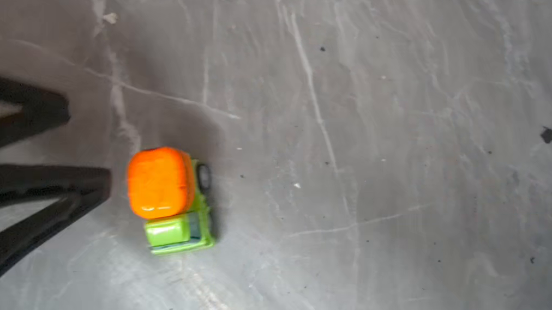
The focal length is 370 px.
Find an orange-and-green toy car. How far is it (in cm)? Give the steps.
Position in the image: (169, 181)
Edge pixels: (166, 147), (175, 252)
Apparent span = sqrt((175 - 166)^2 + (252 - 147)^2) = 105 px
Real span ≈ 4.6 cm
Distance from the camera = focal length * real span / apparent span = 370 * 4.6 / 105 = 16.2 cm
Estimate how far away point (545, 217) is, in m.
0.19
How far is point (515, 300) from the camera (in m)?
0.18
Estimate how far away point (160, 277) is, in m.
0.19
